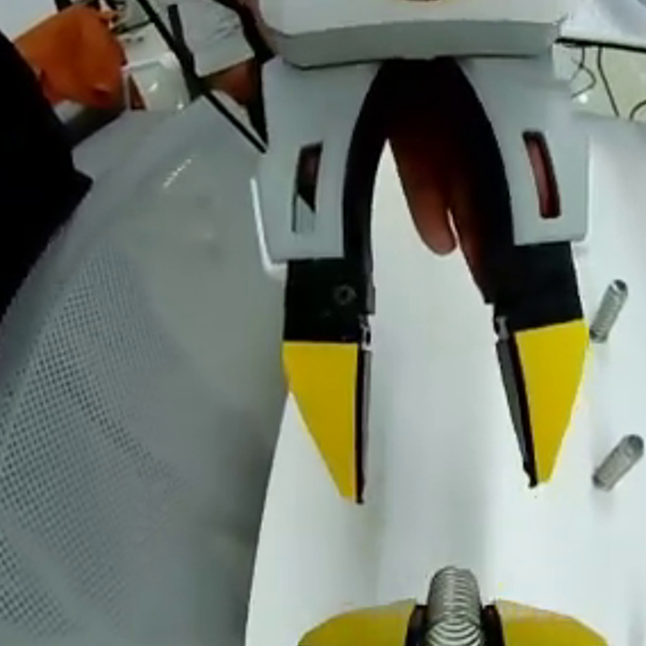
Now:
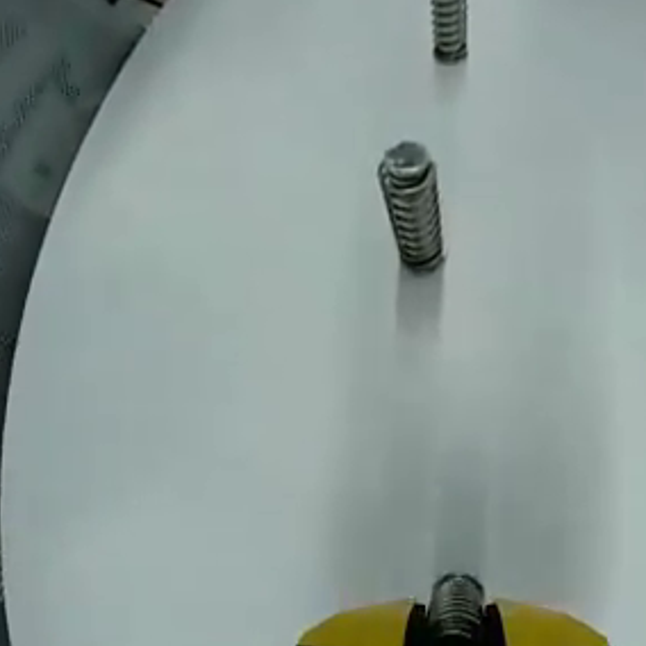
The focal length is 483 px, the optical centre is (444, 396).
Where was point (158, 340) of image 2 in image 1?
[432, 518]
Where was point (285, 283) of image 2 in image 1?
[523, 489]
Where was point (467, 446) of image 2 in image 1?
[631, 581]
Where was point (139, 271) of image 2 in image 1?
[405, 466]
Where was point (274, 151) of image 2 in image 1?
[496, 395]
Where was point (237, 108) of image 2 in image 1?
[457, 351]
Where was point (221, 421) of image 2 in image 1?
[489, 572]
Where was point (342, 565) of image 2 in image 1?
out of view
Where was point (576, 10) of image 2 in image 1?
out of view
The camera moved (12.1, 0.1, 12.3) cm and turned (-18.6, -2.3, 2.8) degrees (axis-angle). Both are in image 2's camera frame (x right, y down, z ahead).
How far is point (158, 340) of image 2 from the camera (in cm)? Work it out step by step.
Same point in image 1: (432, 518)
Lens distortion: too large to triangulate
Depth by eye ~ 16.9 cm
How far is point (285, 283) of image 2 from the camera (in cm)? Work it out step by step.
Same point in image 1: (523, 489)
Lens distortion: too large to triangulate
Depth by eye ~ 17.1 cm
